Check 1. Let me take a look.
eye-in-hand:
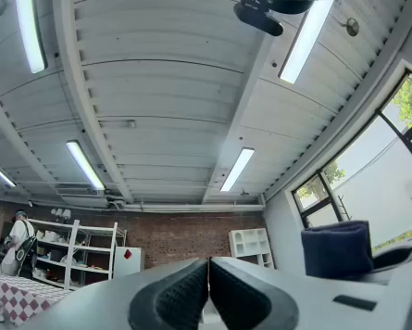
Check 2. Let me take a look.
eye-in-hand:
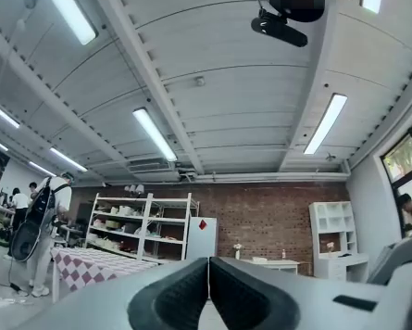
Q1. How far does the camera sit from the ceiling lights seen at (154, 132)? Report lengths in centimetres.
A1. 210

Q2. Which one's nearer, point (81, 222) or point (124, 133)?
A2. point (124, 133)

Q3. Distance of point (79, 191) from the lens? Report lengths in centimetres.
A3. 451

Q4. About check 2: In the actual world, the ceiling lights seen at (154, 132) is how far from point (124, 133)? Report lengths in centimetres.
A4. 106

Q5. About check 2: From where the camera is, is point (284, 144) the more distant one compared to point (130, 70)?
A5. yes

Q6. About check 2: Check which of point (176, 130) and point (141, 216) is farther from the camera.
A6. point (141, 216)

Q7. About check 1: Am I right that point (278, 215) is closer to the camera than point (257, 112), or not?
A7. no

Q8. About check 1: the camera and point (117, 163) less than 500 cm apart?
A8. yes

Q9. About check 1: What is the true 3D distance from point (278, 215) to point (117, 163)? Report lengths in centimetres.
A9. 401

